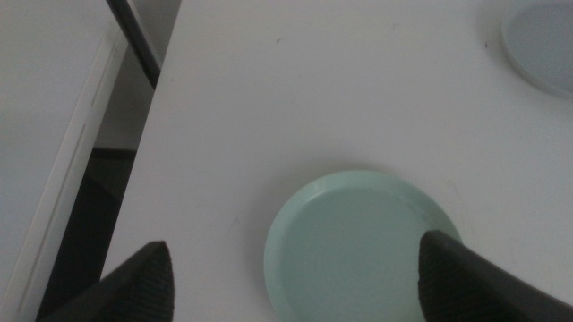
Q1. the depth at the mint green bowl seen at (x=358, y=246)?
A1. Looks like 38.2cm.

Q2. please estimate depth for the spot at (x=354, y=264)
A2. It's 37.4cm away.

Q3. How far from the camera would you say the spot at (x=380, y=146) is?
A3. About 43.2cm from the camera.

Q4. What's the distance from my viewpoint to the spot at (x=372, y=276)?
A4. Maybe 36.8cm.

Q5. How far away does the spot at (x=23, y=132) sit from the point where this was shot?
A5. Maybe 45.6cm.

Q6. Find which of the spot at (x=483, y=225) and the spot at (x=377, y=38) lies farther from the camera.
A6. The spot at (x=377, y=38) lies farther out.

